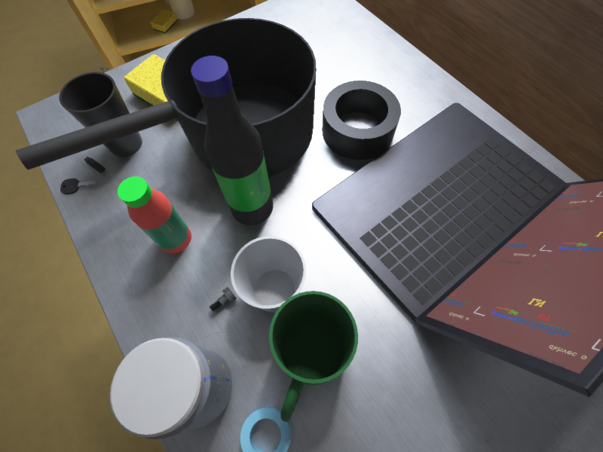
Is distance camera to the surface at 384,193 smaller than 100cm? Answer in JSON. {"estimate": true}
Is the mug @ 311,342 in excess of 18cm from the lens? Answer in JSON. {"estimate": true}
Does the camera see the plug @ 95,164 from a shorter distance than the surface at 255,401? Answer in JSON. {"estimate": false}
